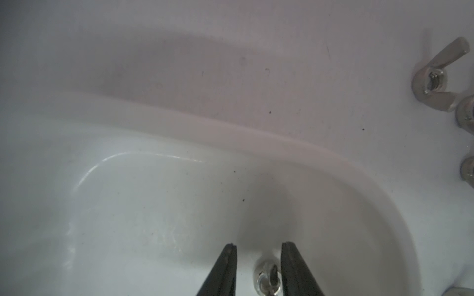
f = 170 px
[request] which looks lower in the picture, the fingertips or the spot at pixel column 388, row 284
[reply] the spot at pixel column 388, row 284
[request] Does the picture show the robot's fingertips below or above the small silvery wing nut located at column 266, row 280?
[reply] above
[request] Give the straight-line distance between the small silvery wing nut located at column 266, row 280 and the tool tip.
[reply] 2.6cm
